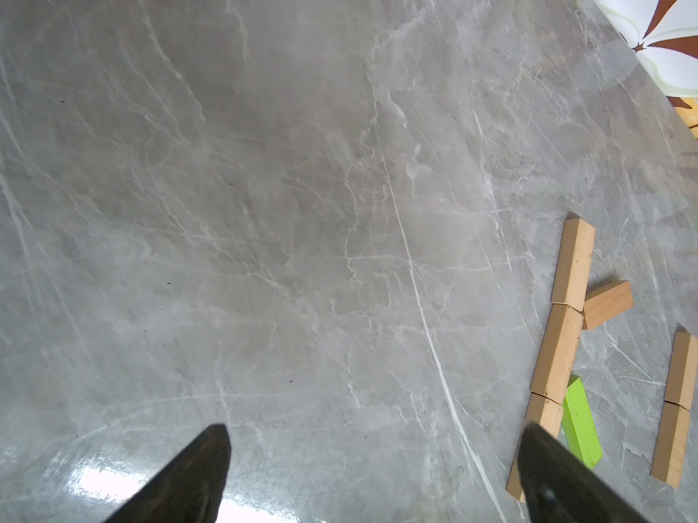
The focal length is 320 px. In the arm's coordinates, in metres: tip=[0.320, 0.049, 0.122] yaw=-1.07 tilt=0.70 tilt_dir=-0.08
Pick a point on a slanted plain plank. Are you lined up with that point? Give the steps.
Slanted plain plank: at (572, 269)
Where the gripper would land, going straight down: (294, 369)
Error right in the picture: about 0.238 m
Error up in the picture: about 0.062 m
Picture right, in the arm's axes = (cos(yaw), sin(yaw)) = (cos(-1.07), sin(-1.07)) = (0.480, -0.877)
Picture up, in the arm's axes = (-sin(yaw), cos(yaw)) = (0.877, 0.480)
Move = error right * picture right + error up * picture up = 0.238 * (0.480, -0.877) + 0.062 * (0.877, 0.480) = (0.169, -0.179) m
Target = tip + move = (0.320, 0.049) + (0.169, -0.179) = (0.489, -0.130) m
Distance to move = sqrt(0.169^2 + (-0.179)^2) = 0.246 m
Lined up (within 0.02 m)? 0.246 >= 0.02, so no
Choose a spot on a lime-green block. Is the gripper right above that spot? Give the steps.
Lime-green block: at (579, 428)
Where the gripper would land, going straight down: (294, 369)
Error right in the picture: about 0.245 m
Error up in the picture: about -0.067 m
Picture right, in the arm's axes = (cos(yaw), sin(yaw)) = (cos(-1.07), sin(-1.07)) = (0.480, -0.877)
Picture up, in the arm's axes = (-sin(yaw), cos(yaw)) = (0.877, 0.480)
Move = error right * picture right + error up * picture up = 0.245 * (0.480, -0.877) + (-0.067) * (0.877, 0.480) = (0.059, -0.247) m
Target = tip + move = (0.320, 0.049) + (0.059, -0.247) = (0.379, -0.198) m
Distance to move = sqrt(0.059^2 + (-0.247)^2) = 0.254 m
Lined up (within 0.02 m)? 0.254 >= 0.02, so no
